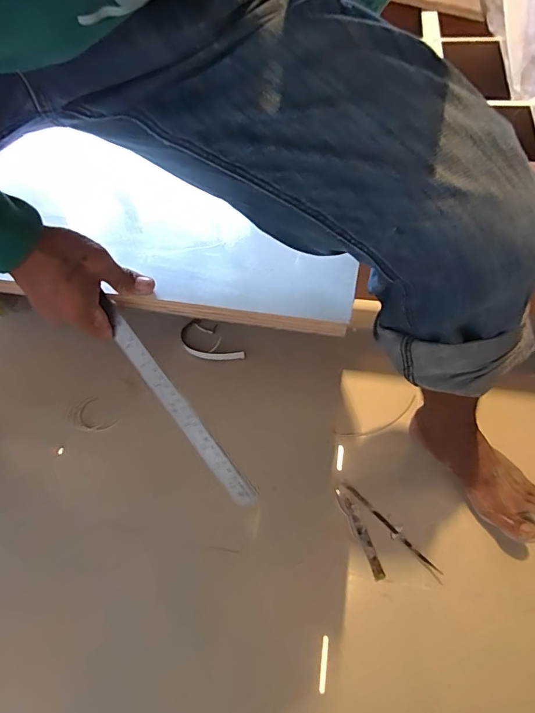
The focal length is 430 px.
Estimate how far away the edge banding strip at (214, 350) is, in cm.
84.9
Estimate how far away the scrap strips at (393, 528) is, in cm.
62.0
